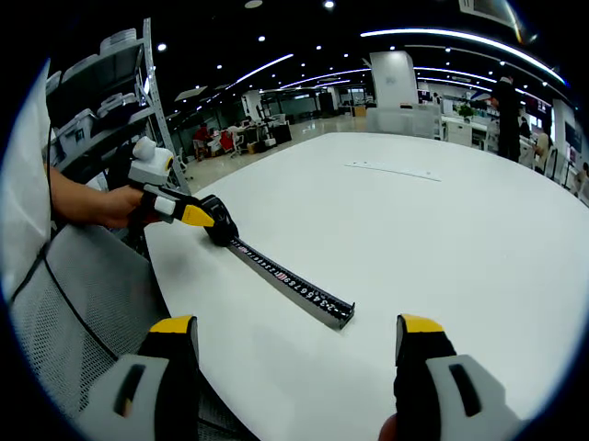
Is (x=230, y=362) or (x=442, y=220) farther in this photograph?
(x=442, y=220)

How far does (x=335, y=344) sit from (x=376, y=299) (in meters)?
0.069

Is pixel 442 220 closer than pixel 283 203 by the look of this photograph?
Yes

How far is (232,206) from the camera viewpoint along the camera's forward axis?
19.10 inches

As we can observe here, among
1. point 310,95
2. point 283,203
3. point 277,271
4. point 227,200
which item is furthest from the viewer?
point 310,95

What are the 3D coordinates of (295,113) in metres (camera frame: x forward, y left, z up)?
(5.547, 0.062, 3.654)

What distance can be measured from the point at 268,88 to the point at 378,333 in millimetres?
7072

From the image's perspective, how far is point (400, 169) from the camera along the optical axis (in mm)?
475

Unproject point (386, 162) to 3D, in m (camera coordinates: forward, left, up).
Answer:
(0.539, -0.278, 0.200)

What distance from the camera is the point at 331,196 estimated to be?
0.416 metres

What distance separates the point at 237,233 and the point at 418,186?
41.0 centimetres

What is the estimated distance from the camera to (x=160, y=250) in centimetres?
38.3

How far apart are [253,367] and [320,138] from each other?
43.39 inches

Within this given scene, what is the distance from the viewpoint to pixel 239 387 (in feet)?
0.454

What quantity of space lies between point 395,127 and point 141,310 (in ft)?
4.246

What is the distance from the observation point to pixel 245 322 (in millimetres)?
205

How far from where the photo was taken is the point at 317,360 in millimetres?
156

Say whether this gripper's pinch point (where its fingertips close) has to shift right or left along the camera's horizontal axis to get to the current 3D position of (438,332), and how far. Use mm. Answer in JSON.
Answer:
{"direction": "right", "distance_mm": 71}

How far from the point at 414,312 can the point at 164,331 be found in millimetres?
224

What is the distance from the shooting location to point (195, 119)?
5.160 metres

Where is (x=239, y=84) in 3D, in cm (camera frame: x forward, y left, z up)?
(498.6, 192.8, 473.2)

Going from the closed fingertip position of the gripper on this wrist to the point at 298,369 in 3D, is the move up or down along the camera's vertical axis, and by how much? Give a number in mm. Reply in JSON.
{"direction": "down", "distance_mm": 77}

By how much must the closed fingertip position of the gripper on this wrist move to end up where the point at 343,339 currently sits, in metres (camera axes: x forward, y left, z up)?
(0.044, -0.042, -0.053)

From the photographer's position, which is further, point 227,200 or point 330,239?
point 227,200

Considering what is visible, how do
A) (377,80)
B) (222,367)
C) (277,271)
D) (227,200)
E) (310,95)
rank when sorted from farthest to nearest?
(310,95)
(377,80)
(227,200)
(277,271)
(222,367)

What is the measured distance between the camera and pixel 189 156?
17.789 feet

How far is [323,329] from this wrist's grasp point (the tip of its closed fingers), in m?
0.079
